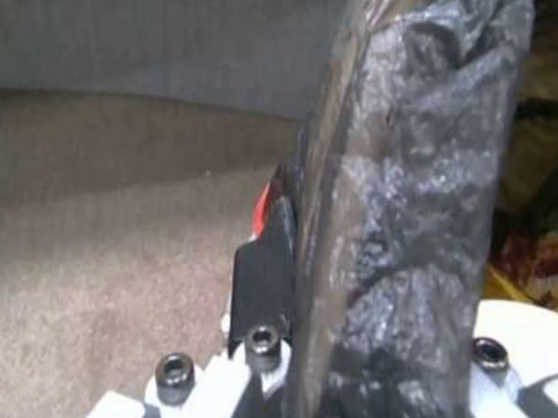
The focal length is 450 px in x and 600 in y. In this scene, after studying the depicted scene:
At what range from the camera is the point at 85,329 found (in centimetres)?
45.1

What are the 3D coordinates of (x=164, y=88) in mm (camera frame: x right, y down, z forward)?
(-150, -117, 579)

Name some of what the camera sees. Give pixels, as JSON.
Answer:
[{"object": "dark liner", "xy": [392, 250]}]

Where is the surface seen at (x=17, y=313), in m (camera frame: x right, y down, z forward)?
(-0.268, 0.080, 0.444)

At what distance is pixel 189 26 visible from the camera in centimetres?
51.9

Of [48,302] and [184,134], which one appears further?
[184,134]

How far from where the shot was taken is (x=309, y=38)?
1.759ft

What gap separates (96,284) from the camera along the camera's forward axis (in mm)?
475

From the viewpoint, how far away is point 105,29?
0.515 metres

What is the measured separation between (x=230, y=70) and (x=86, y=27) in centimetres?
17.2

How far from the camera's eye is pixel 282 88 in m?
0.587

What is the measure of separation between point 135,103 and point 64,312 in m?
0.230

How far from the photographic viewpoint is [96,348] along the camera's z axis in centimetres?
44.5

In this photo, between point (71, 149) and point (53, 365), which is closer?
point (53, 365)

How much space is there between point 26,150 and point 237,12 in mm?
283

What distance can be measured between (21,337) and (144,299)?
12.2cm

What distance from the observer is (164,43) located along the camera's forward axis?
535 mm
